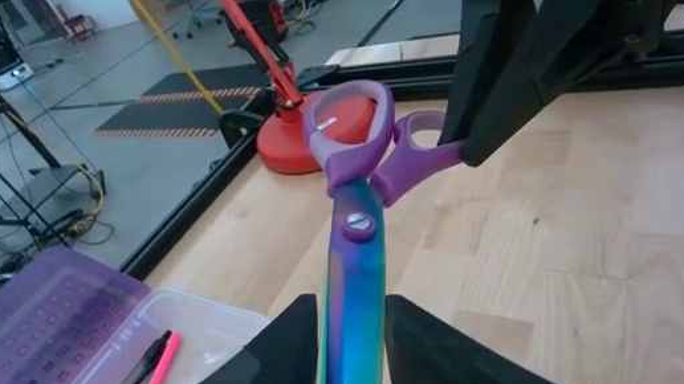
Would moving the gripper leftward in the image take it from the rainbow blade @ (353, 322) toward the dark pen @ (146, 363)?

Yes

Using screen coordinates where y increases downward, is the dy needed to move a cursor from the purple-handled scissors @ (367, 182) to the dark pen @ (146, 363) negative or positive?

Positive

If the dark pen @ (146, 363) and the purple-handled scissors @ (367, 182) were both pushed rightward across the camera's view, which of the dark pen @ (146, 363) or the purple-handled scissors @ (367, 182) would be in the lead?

The purple-handled scissors

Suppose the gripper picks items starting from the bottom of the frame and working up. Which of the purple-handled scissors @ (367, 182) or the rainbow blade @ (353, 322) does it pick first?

The rainbow blade

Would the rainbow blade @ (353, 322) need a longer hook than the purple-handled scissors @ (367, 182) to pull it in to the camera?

No

